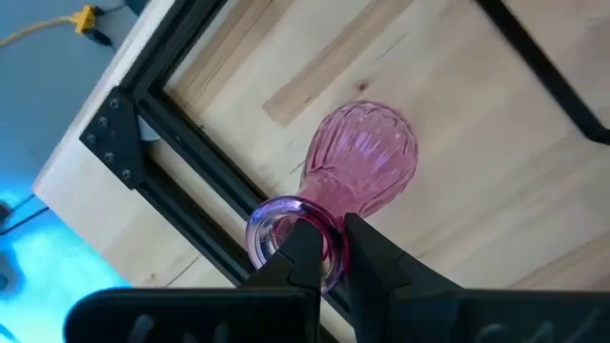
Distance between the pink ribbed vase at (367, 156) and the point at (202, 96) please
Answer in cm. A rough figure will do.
15 cm.

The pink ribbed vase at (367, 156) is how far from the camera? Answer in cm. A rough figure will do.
15 cm.

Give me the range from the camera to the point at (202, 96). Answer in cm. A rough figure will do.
24 cm.

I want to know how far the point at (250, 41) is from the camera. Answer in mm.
226 mm.

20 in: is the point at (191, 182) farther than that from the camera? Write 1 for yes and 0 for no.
0

